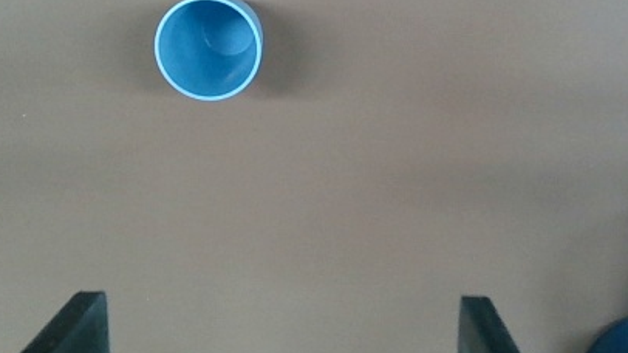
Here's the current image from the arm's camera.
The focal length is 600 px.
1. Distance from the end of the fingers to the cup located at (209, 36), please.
~40.6 cm.
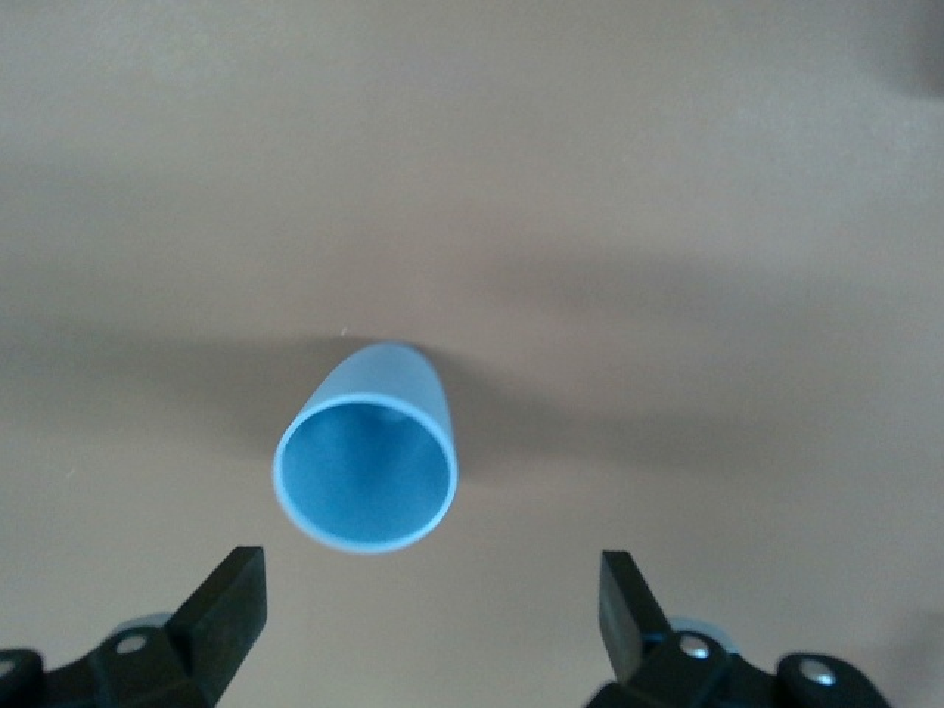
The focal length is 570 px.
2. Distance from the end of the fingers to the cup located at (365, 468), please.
~15.6 cm.
